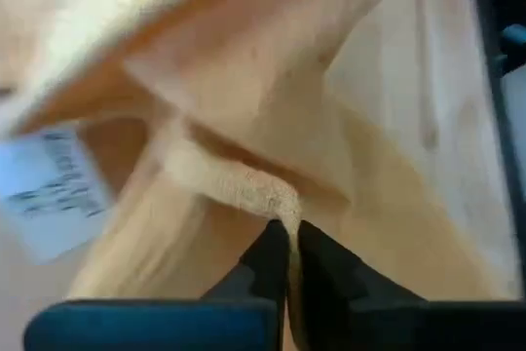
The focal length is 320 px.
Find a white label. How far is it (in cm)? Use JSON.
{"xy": [39, 190], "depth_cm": 15.0}
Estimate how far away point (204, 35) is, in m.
0.138
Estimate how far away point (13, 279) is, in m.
0.136
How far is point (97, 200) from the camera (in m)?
0.156
